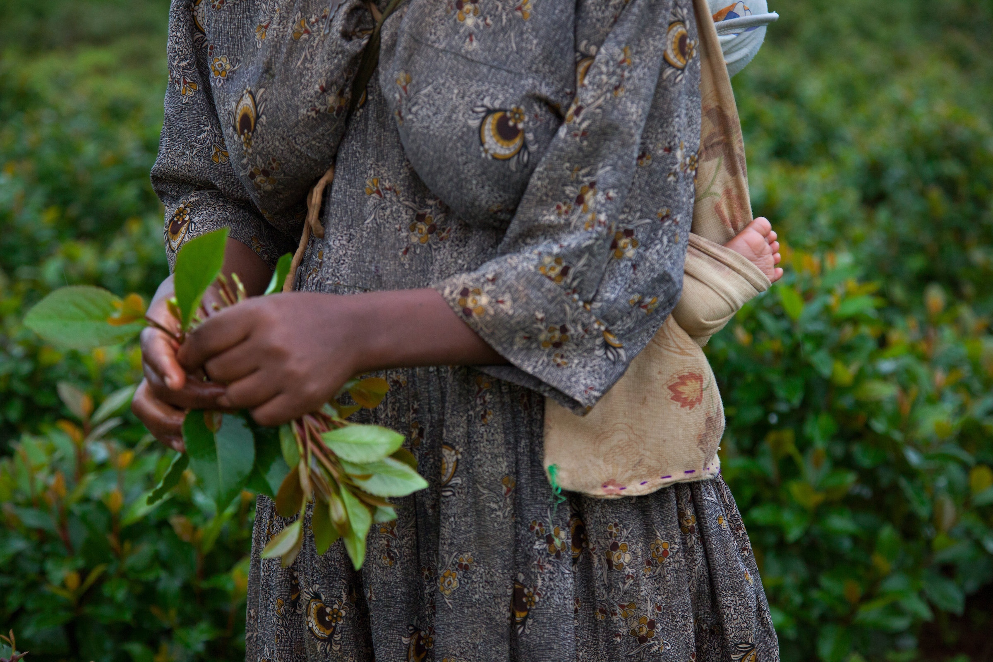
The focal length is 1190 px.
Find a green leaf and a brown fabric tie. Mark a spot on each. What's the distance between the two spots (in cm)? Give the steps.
Green leaf: at (80, 319), depth ≈ 92.5 cm
Brown fabric tie: at (309, 225), depth ≈ 112.1 cm
Gap in the image plane ≈ 17.2 cm
Depth gap = 112.1 - 92.5 = 19.6 cm
Distance = √(gap in the image plane² + depth gap²) = √(17.2² + 19.6²) = 26.1 cm
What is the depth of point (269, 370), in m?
0.898
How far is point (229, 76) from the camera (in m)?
1.095
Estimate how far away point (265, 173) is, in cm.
108.3
